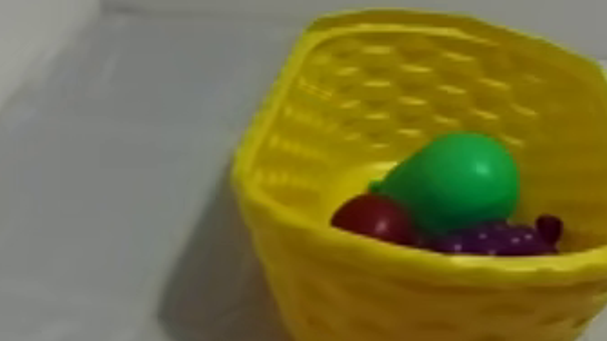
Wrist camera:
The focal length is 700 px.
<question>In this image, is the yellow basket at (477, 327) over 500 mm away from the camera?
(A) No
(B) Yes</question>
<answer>(A) No</answer>
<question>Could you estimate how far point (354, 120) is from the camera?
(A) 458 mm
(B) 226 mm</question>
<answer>(A) 458 mm</answer>
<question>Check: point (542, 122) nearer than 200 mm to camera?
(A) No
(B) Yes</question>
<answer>(A) No</answer>
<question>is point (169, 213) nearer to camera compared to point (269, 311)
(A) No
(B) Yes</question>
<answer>(A) No</answer>
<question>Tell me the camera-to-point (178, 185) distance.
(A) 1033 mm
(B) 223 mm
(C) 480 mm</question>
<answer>(C) 480 mm</answer>
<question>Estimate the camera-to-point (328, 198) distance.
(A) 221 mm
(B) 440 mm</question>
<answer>(B) 440 mm</answer>
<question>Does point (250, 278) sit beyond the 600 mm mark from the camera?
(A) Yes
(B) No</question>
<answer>(B) No</answer>
